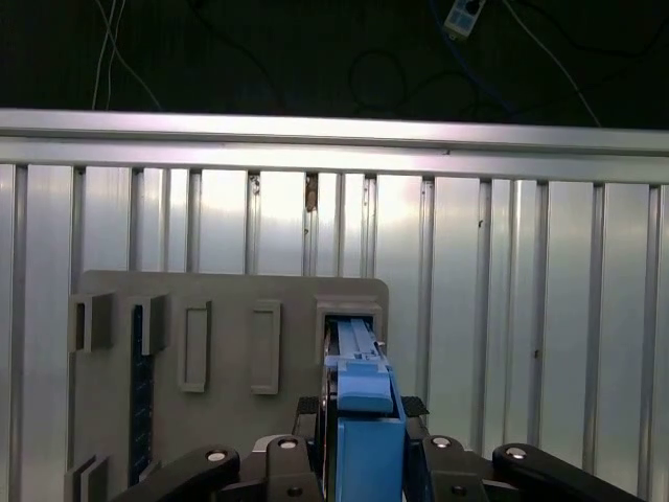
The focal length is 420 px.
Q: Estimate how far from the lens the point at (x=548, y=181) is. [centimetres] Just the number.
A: 28.6
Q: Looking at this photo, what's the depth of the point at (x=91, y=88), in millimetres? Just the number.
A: 1115
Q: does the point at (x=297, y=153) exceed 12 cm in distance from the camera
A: yep
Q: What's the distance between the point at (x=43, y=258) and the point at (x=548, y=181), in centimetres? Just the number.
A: 35.3
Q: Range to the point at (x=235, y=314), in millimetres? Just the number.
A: 274
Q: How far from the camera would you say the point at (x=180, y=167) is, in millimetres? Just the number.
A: 285
